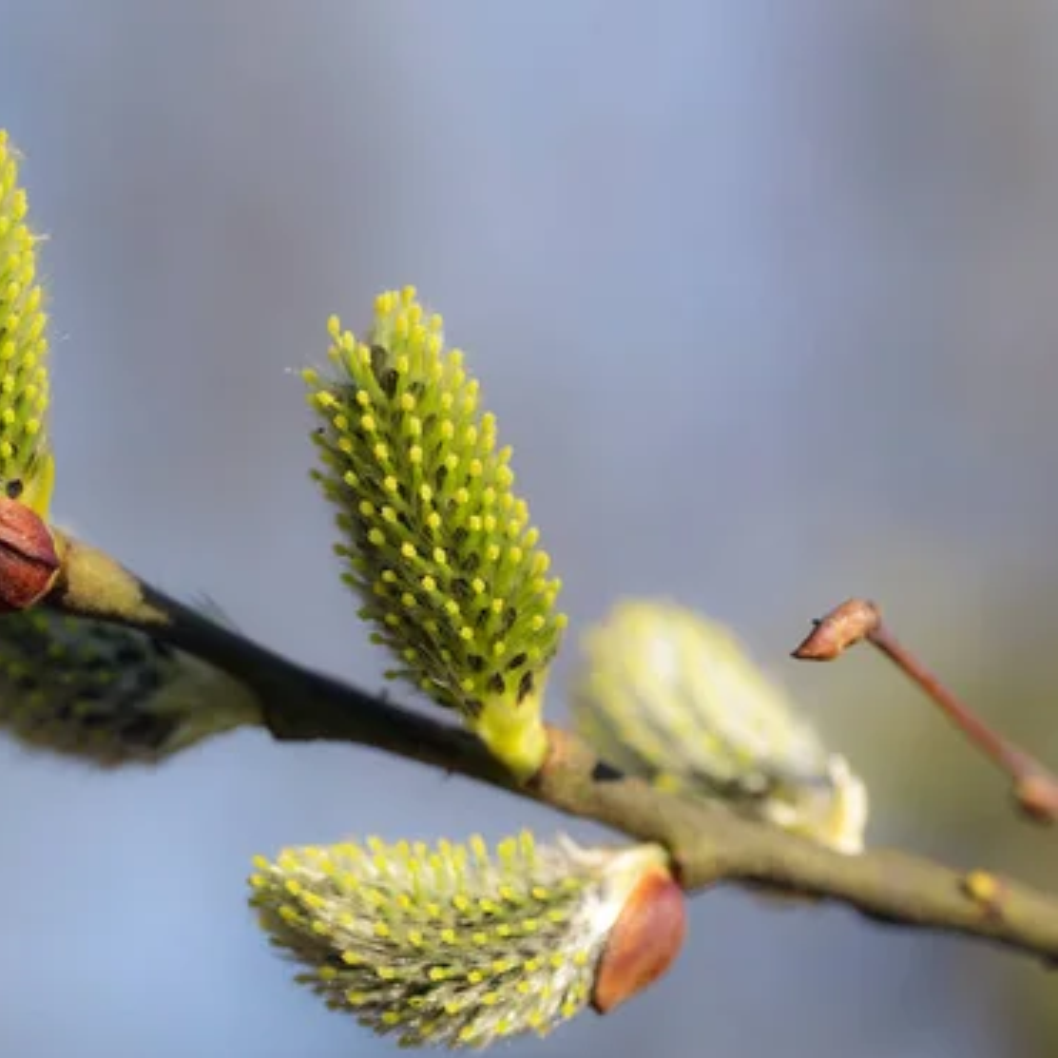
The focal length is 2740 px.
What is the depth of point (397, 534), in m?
0.141
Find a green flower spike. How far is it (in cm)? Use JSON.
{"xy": [434, 529], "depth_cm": 14.0}
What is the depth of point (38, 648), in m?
0.164
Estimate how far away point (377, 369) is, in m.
0.140
